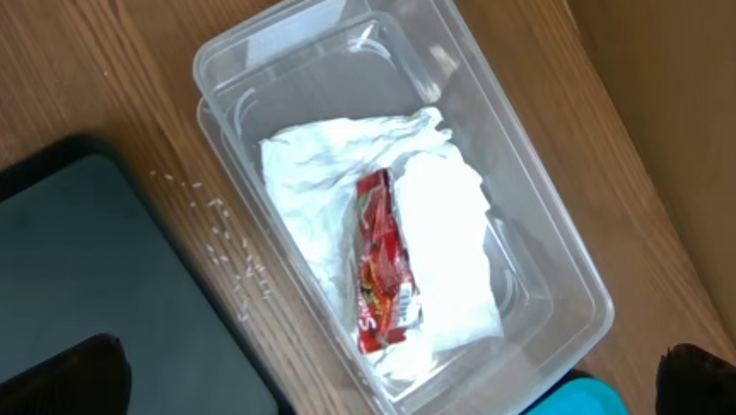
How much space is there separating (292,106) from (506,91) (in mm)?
203

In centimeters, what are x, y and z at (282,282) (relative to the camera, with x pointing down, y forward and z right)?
(5.9, 45.1, -6.7)

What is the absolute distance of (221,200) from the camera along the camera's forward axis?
440 millimetres

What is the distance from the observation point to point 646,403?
544 mm

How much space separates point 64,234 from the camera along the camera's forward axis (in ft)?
1.336

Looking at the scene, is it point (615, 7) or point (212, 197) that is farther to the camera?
point (615, 7)

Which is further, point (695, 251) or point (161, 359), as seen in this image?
point (695, 251)

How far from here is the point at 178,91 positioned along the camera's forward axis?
434 mm

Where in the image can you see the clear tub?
(566,304)

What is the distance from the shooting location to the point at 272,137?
0.433m

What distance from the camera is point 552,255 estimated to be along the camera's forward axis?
1.466 ft

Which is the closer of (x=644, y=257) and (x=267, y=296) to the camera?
(x=267, y=296)

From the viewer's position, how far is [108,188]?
41.5 centimetres

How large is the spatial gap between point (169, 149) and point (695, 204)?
0.486 metres

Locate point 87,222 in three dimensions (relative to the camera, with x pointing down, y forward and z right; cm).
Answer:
(1.0, 41.1, -20.2)

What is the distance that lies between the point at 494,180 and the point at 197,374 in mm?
279

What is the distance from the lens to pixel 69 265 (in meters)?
0.408

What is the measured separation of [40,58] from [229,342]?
0.826 ft
